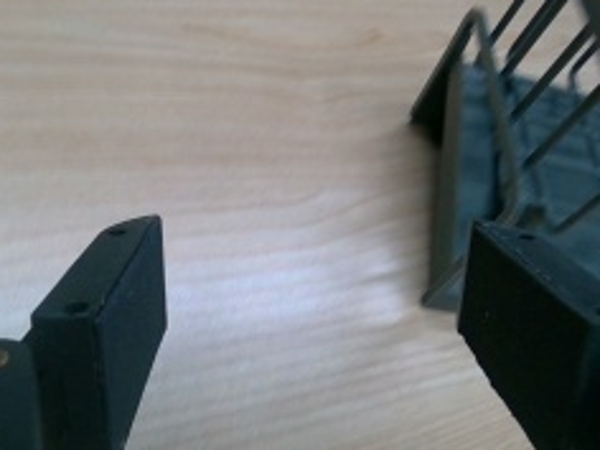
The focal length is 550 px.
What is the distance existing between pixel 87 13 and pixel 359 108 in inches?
4.92

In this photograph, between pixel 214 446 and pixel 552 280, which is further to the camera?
pixel 214 446

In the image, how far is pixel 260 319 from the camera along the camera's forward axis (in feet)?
0.599

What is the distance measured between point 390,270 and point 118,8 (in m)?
0.163

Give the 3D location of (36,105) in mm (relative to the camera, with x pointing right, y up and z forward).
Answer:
(-98, 44, 198)

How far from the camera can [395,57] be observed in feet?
0.903

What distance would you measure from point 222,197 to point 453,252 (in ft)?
0.275

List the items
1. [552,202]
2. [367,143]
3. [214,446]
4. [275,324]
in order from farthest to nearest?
[367,143], [552,202], [275,324], [214,446]

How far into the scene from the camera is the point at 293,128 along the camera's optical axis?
23.0 cm

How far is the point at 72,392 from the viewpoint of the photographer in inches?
2.82

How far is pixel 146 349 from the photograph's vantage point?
0.298 ft

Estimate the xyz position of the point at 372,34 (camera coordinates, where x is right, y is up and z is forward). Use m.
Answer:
(0.036, 0.096, 0.280)

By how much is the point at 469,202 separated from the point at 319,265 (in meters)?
0.057

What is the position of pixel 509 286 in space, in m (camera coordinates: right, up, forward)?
(0.033, -0.010, 0.090)

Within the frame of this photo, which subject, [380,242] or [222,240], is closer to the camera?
[222,240]

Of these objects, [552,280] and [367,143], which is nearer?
[552,280]

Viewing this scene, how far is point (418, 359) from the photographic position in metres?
0.193

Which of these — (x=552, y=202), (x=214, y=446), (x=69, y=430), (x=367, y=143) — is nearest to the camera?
(x=69, y=430)

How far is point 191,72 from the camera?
230mm

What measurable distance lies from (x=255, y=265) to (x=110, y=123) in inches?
3.06

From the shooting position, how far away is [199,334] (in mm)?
173

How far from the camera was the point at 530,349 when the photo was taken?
0.084 meters

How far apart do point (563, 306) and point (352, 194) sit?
0.148 m
